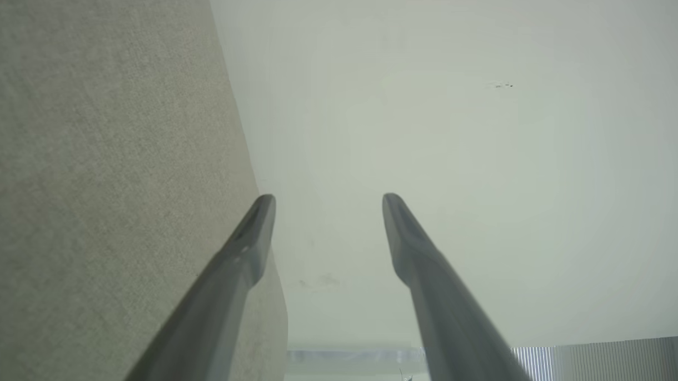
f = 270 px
Question: Which is farther from the spot the photo was taken from, point column 407, row 275 or point column 195, row 166?
Answer: point column 195, row 166

Question: I'd like the distance from the camera to point column 547, row 281.
Answer: about 0.972 meters

Question: Estimate how far from the lens point column 94, row 119 is.
Answer: about 0.151 meters

Question: Please report the distance between the lens and point column 538, row 168.
Answer: about 0.694 meters

